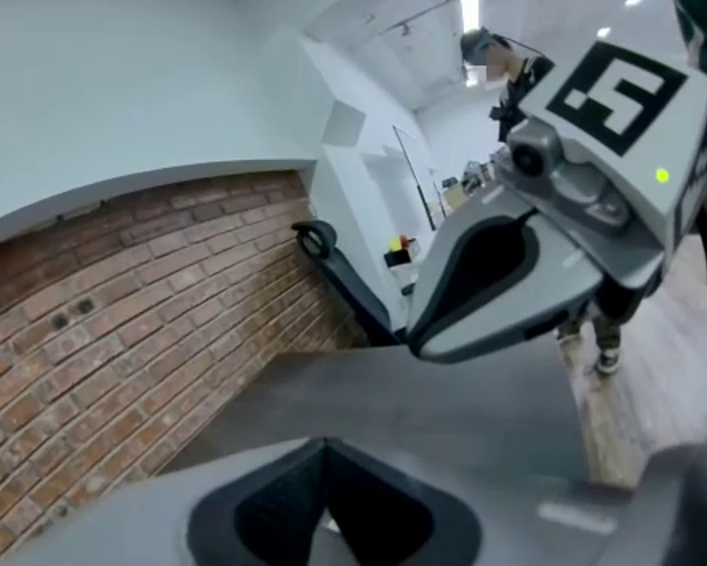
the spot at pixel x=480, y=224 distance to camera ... 14 centimeters
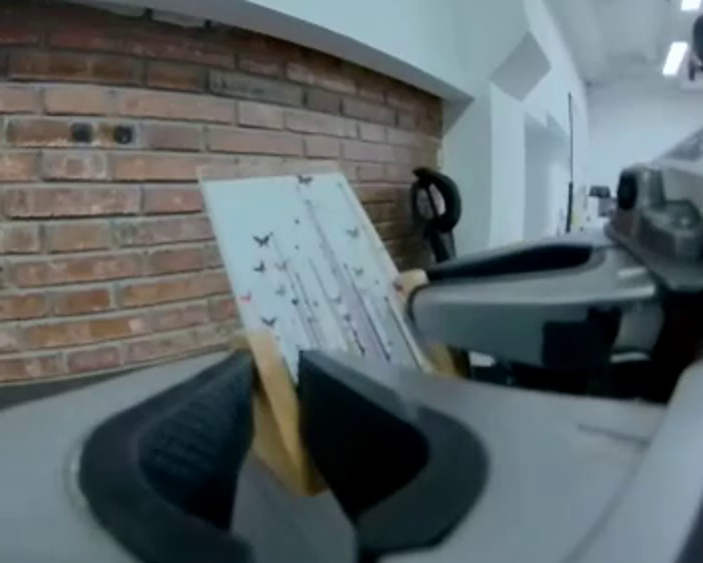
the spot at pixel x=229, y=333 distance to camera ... 61 centimeters
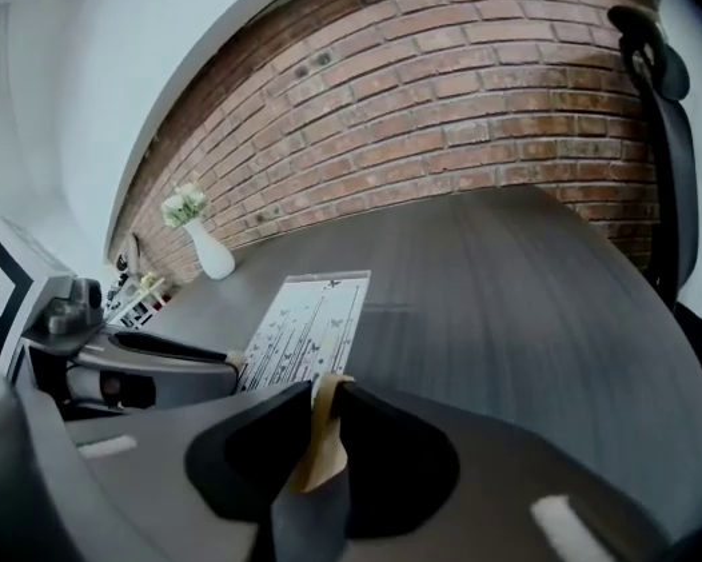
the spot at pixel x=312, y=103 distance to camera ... 43 centimeters
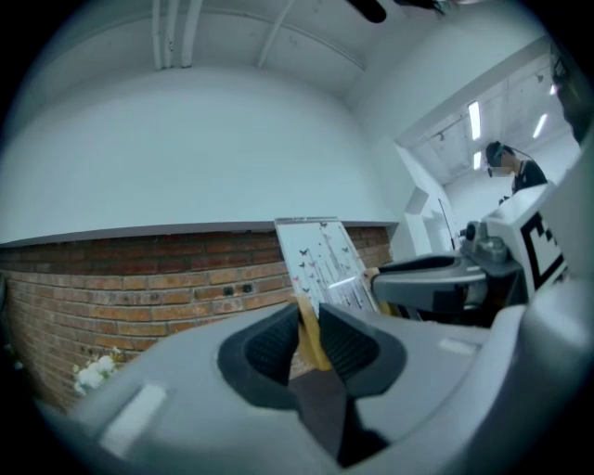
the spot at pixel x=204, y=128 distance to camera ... 44 centimeters
